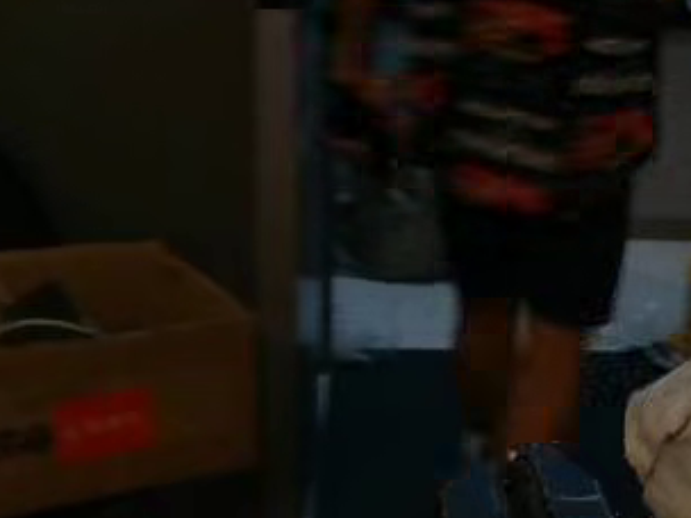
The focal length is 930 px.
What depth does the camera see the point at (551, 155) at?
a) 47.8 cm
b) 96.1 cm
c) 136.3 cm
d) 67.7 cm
b

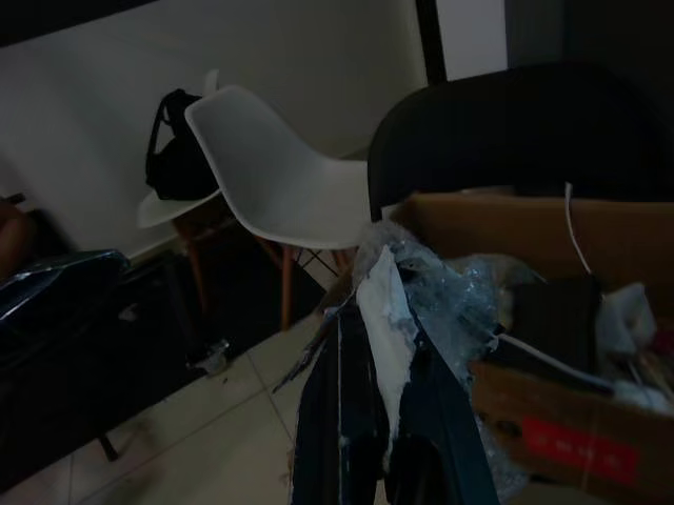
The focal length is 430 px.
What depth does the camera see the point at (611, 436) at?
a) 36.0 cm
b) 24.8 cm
a

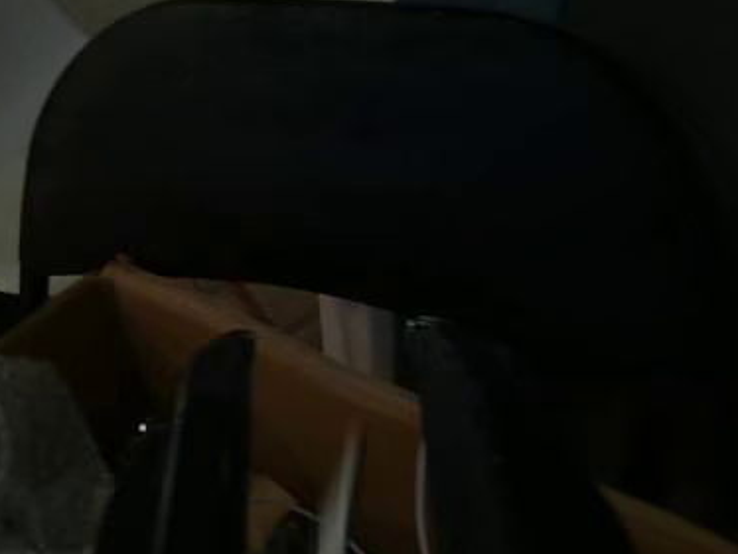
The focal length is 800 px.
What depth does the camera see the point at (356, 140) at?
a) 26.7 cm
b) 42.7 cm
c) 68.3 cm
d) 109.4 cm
b

